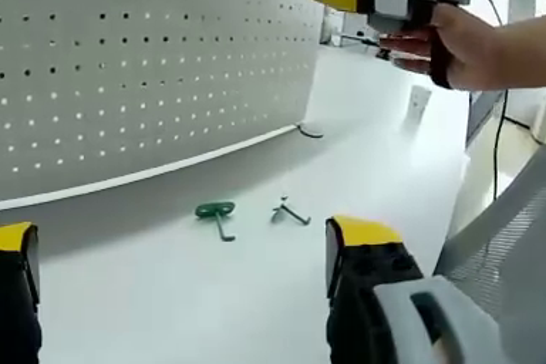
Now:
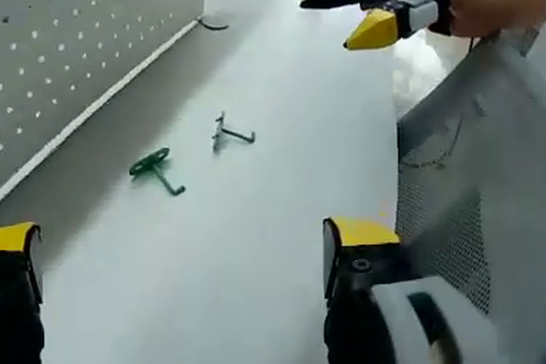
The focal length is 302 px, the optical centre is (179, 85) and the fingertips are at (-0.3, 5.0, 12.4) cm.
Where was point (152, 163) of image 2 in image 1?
[216, 211]
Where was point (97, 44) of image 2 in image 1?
[202, 111]
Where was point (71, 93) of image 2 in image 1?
[164, 142]
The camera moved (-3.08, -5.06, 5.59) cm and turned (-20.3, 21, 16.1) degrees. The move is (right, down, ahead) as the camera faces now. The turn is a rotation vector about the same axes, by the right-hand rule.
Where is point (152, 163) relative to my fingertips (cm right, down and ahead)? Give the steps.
Same point in image 1: (216, 211)
Lens distortion: too large to triangulate
Depth by eye ≈ 28.2 cm
Right of the camera ≈ -2.6 cm
Down from the camera ≈ 7.5 cm
Offset = (right, down, depth) - fingertips = (-2.6, 7.5, 28.2) - (-0.3, 5.0, 12.4) = (-2.3, 2.5, 15.8) cm
Would the fingertips close on that exact spot? no
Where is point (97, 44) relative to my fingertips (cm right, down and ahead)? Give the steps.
Same point in image 1: (202, 111)
Lens distortion: small
Corrected for the turn = (202, 111) rotated by (20.3, -21, -16.1) degrees = (79, 10)
Parallax in y = 10 - 44 = -34 px
Pixels from centre = 10 - 85 = -75 px
Depth = (focal length * move down - pixels from centre * move ahead) / parallax = (302 * (-5.06) - (-75) * 5.59) / (-34) = (-1528.12 - (-419.25)) / (-34) = -1108.87 / (-34) = 32.6 cm
Right of the camera ≈ -9.2 cm
Down from the camera ≈ -4.5 cm
Offset = (right, down, depth) - fingertips = (-9.2, -4.5, 32.6) - (-0.3, 5.0, 12.4) = (-8.9, -9.5, 20.2) cm
Would the fingertips close on that exact spot? no
